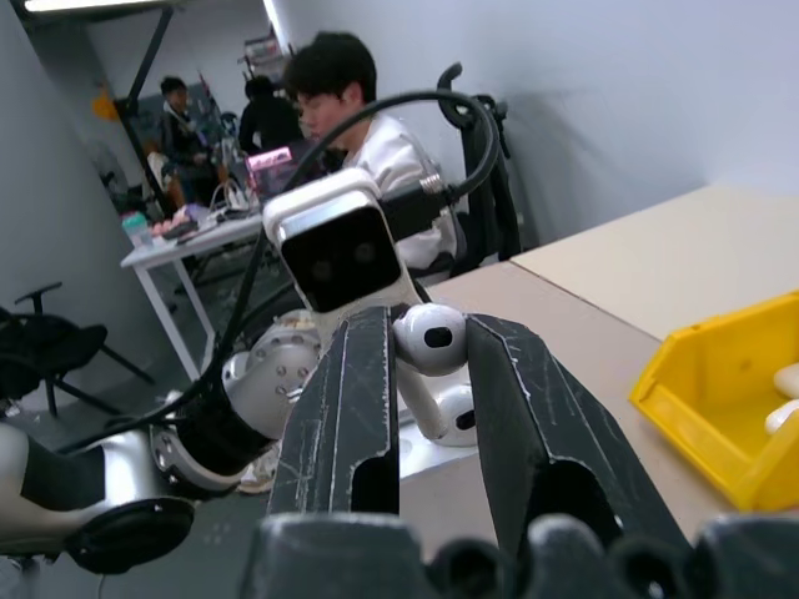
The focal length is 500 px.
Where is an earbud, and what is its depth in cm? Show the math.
Location: (431, 331)
Endpoints: (430, 303), (430, 376)
Span in the image = 376 - 303 = 73 px
Real span ≈ 1.5 cm
Depth = focal length × real span / span in the image = 500 × 1.5 / 73 = 10.3 cm
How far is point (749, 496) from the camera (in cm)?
26.9
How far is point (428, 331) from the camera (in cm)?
9.9
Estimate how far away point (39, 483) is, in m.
0.25
